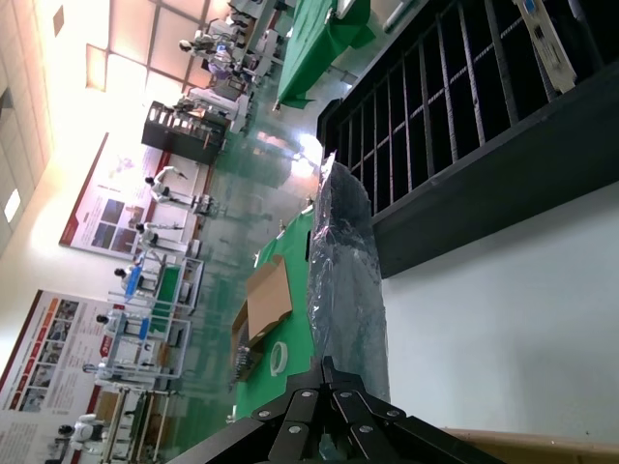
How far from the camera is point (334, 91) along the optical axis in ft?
8.876

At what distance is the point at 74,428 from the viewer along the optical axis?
218.83 inches

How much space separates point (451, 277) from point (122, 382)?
6580 mm

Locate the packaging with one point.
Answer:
[347,280]

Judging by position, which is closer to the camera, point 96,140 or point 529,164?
point 529,164

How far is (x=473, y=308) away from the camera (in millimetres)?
517

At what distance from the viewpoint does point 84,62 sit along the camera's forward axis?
7540mm

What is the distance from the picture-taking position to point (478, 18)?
50.9 centimetres

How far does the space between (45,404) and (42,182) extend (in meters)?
3.959

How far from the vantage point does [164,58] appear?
24.721 feet

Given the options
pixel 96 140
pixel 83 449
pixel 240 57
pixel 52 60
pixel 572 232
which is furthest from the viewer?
pixel 96 140

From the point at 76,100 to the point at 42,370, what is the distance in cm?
519.5

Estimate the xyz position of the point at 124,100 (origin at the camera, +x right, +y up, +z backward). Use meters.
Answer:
(-4.032, 2.874, -8.316)

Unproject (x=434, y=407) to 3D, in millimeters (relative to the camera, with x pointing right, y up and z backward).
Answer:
(179, -249, -528)

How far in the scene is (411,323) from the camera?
2.032 feet

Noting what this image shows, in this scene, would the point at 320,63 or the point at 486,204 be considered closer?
the point at 486,204

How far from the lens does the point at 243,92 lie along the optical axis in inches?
268.56

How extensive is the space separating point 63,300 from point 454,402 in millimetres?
7551
